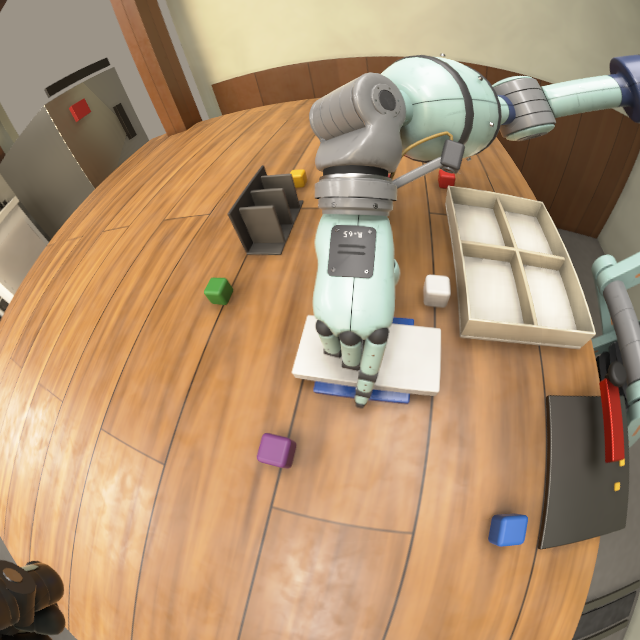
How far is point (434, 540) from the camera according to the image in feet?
0.631

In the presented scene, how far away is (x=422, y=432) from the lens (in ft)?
0.830

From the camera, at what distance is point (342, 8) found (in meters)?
0.683

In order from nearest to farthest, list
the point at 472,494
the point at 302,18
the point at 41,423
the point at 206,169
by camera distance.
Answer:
1. the point at 472,494
2. the point at 41,423
3. the point at 206,169
4. the point at 302,18

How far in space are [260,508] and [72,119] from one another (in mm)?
1790

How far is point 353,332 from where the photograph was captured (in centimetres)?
20.5

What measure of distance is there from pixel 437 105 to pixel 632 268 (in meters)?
0.385

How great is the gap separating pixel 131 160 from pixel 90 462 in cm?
135.3

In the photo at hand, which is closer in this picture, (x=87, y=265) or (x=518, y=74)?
(x=87, y=265)

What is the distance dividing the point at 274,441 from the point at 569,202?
77.91 inches

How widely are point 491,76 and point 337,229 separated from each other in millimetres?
1416

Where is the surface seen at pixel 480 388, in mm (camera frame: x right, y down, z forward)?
(172, 73, 264)

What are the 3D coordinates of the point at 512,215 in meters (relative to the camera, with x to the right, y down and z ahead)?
(0.331, -0.180, 0.386)

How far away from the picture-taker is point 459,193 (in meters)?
0.397

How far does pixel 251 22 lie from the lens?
77.1cm

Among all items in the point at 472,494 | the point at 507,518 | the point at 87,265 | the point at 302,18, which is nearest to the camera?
the point at 507,518

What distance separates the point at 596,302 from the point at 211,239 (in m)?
1.786

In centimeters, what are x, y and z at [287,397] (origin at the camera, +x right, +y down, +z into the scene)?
(-3.5, 8.4, 29.7)

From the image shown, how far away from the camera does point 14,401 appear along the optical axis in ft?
1.175

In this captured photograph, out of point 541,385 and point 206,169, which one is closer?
point 541,385

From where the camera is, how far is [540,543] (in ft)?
0.507

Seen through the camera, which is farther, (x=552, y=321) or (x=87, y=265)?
(x=87, y=265)

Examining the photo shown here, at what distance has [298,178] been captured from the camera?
492 mm
